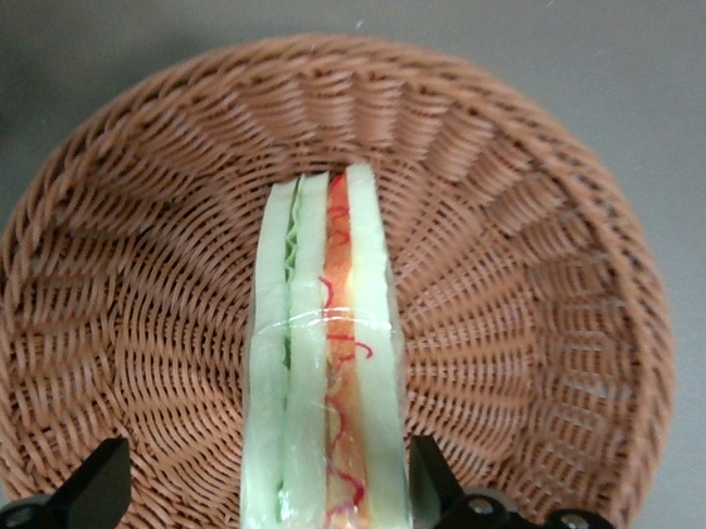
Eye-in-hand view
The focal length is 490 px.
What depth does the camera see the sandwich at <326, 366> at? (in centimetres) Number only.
17.1

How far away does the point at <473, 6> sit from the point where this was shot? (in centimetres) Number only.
23.2

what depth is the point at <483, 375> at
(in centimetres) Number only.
25.2

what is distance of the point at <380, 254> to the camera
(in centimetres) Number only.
19.0

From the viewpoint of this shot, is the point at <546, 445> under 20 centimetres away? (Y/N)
N.

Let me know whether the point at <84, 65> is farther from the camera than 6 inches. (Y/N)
Y.

